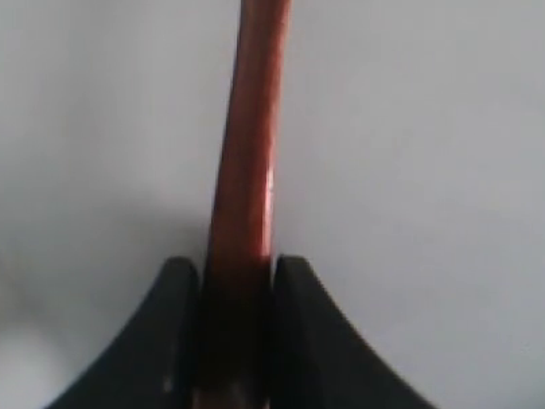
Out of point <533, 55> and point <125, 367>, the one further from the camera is point <533, 55>.
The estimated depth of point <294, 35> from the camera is 12.0 cm.
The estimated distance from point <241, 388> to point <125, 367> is 3.0 cm.
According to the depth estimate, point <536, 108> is 12.5 cm from the camera.
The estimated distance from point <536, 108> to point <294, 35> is 4.7 cm.
